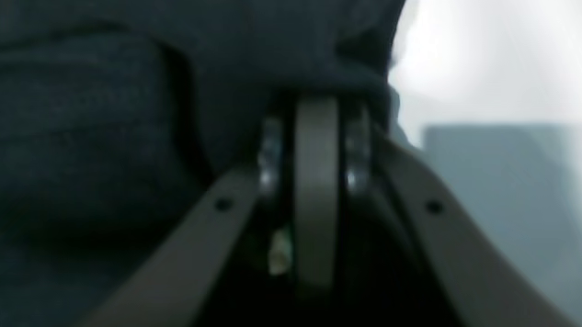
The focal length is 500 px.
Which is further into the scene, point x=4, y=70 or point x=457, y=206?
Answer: point x=4, y=70
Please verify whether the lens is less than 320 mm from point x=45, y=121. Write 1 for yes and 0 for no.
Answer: 1
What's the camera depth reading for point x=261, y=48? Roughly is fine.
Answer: 112 mm
